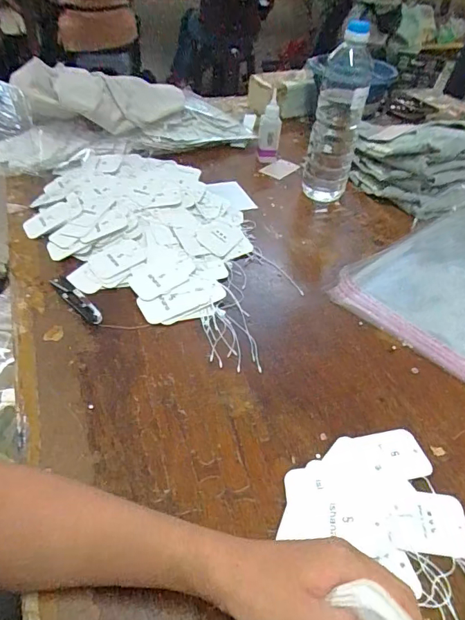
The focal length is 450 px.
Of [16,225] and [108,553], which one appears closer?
[108,553]

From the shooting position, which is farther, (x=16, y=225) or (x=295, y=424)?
(x=16, y=225)

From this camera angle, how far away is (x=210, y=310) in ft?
1.851

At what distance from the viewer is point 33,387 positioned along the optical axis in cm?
45.7

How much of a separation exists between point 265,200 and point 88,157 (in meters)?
0.314

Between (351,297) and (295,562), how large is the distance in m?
0.387

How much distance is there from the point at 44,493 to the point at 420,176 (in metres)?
0.704

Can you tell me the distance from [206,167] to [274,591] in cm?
75.9

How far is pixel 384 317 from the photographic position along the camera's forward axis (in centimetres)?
57.8

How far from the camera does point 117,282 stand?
58.5cm

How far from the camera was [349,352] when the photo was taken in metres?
0.534

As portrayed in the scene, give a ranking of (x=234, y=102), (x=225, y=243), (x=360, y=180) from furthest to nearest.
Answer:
(x=234, y=102), (x=360, y=180), (x=225, y=243)

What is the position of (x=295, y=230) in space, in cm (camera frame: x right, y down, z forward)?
(10.3, -13.0, 73.7)

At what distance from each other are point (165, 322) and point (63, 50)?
228.0cm

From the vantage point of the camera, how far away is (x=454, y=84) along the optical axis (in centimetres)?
209.3

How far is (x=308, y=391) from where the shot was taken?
1.589 feet

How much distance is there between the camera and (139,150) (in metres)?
0.835

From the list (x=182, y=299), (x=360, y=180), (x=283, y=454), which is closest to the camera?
(x=283, y=454)

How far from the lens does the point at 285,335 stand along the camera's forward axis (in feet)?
1.802

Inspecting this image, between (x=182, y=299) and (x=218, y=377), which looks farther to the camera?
(x=182, y=299)

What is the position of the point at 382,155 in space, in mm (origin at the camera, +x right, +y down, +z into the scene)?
(268, -276, 803)

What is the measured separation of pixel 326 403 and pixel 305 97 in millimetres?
808

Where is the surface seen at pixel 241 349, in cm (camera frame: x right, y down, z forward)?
(1.1, 4.5, 52.1)
